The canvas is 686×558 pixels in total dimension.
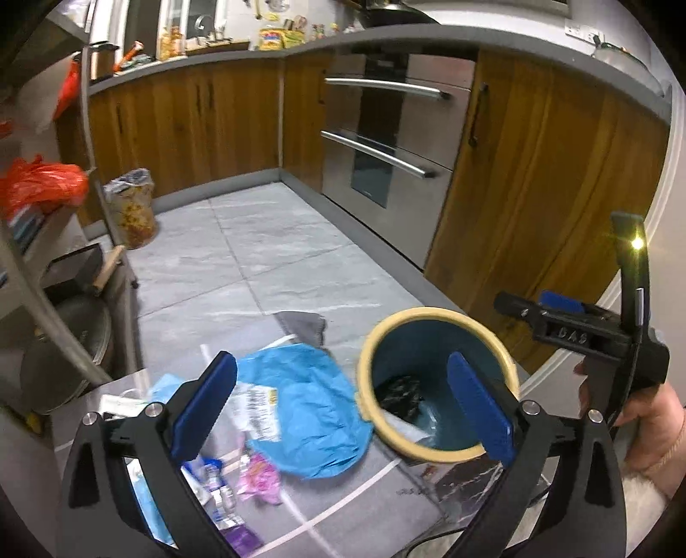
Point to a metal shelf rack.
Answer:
(52,323)

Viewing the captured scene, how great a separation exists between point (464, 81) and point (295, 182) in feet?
3.421

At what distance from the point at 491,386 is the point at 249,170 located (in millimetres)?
1514

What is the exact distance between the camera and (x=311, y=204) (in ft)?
4.110

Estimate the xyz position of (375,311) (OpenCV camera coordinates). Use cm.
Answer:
(10.8, 9.1, 78.0)

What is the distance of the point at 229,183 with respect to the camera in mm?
1304

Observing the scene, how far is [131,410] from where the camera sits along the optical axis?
252 millimetres

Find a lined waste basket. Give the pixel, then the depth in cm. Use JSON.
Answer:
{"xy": [132, 210], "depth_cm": 81.3}

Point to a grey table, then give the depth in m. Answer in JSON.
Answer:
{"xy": [343, 505], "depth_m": 0.225}

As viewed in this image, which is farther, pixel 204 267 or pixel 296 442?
pixel 204 267

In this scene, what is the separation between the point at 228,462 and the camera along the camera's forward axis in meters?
0.252

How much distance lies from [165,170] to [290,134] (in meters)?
0.670

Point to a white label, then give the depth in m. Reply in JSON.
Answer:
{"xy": [263, 413], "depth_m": 0.277}

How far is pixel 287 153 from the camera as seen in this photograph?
127.8cm

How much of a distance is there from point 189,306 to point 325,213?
2.303ft

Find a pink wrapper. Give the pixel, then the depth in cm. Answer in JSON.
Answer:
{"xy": [260, 478], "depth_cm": 22.1}

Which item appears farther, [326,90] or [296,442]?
[326,90]

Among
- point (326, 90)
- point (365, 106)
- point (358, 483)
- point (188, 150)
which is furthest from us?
point (188, 150)

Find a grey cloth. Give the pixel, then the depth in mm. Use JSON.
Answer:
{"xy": [303, 326], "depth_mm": 488}

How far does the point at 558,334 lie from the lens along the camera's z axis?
12.6 centimetres

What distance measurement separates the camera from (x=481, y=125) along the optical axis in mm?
434

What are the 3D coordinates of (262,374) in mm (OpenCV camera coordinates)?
(-96, 115, 303)

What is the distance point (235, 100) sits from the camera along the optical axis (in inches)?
39.97
